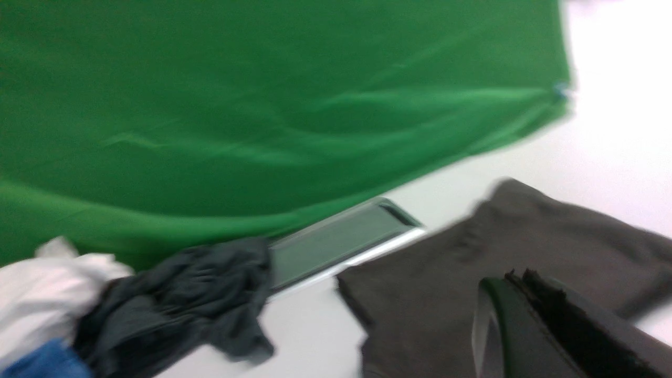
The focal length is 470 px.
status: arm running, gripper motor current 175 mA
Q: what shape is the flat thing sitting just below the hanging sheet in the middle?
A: it looks like a long rectangle.
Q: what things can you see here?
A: some crumpled and flat cloths, a grey-green tray-like object, a green sheet, a white surface and a dark gripper
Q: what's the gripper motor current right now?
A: the gripper motor current is 175 mA.
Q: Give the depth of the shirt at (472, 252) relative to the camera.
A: Approximately 58.9 centimeters.
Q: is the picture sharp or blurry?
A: pretty blurry and soft
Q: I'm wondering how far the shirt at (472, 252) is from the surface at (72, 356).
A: Approximately 46.6 centimeters.
